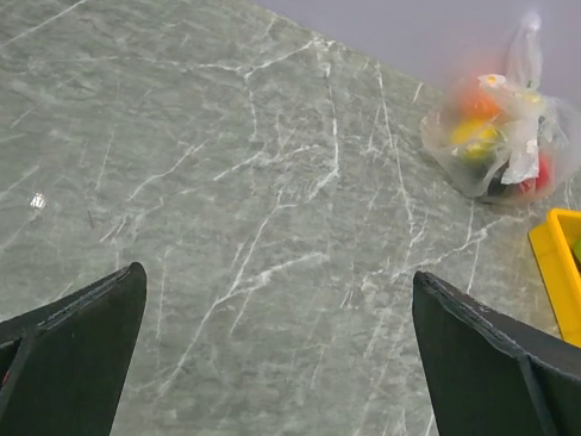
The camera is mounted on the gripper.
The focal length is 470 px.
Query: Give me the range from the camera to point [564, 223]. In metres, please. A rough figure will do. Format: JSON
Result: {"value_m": 0.74}
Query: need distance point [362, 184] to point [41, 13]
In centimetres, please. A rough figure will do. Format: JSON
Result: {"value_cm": 46}
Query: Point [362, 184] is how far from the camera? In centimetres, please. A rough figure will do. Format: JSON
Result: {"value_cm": 65}
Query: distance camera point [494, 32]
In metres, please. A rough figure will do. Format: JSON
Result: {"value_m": 0.73}
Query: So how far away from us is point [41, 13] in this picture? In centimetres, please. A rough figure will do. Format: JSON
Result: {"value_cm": 56}
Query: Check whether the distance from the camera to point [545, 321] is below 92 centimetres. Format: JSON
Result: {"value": true}
